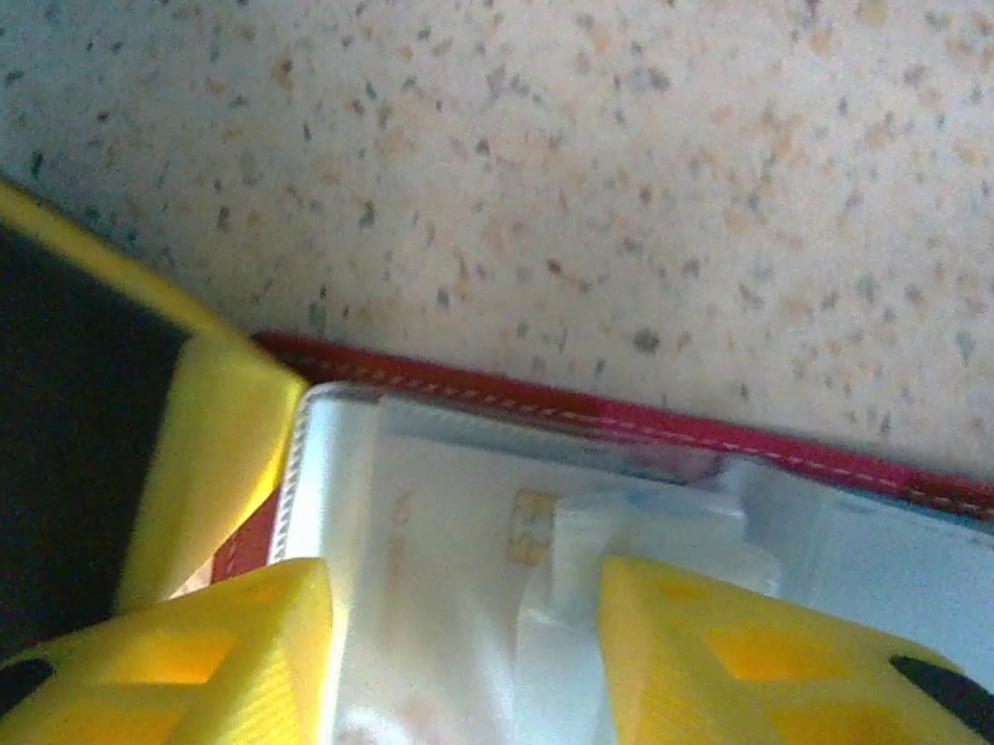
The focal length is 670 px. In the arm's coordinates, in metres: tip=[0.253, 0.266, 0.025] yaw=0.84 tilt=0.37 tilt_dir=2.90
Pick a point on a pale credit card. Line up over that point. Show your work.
Pale credit card: pixel (450, 542)
Spot straight below the gripper: (473, 559)
Error right in the image ≈ -0.004 m
Error up in the image ≈ 0.003 m
Image right, in the arm's axes = (cos(yaw), sin(yaw)) = (cos(0.84), sin(0.84)) = (0.667, 0.745)
Image up, in the arm's axes = (-sin(yaw), cos(yaw)) = (-0.745, 0.667)
Move = error right · image right + error up · image up = -0.004 · (0.667, 0.745) + 0.003 · (-0.745, 0.667) = (-0.005, -0.001) m
Goal = tip + move = (0.253, 0.266) + (-0.005, -0.001) = (0.248, 0.265) m
Distance to move = √((-0.005)² + (-0.001)²) = 0.005 m
Lined up to begin with (within 0.02 m)? 0.005 < 0.02, so yes
